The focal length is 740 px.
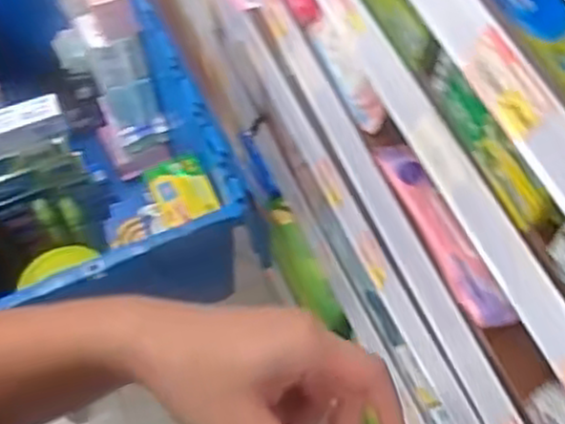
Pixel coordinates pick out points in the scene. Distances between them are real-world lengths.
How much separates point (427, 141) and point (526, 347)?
0.214 meters

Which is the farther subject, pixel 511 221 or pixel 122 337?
pixel 511 221

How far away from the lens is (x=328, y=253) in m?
1.320

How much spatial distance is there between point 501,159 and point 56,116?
73.2cm

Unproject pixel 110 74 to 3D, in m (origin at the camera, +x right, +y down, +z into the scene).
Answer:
(-0.292, -0.239, 1.293)

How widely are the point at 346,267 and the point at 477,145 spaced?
0.752m

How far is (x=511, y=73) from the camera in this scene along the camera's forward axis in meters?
0.446

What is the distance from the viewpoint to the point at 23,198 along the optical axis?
3.918ft

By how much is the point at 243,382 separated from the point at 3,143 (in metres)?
0.821

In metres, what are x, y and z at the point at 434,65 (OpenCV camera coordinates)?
(0.128, -0.123, 0.600)

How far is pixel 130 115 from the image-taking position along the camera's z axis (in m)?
1.355

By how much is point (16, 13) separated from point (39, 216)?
406 millimetres

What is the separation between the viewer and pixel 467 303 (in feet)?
2.304

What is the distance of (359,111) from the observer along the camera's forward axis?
81.3 centimetres

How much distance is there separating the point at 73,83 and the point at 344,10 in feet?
2.910

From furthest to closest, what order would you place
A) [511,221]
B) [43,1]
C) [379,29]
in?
[43,1] > [379,29] > [511,221]

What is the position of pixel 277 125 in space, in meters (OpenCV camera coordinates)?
(-0.007, -0.167, 1.413)

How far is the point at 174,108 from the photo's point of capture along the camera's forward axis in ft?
4.367

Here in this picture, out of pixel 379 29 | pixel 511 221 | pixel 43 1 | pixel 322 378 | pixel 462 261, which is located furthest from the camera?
pixel 43 1

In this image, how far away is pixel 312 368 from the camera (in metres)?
0.395

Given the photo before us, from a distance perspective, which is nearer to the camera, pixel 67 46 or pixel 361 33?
pixel 361 33

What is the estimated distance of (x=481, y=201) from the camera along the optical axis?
584 millimetres
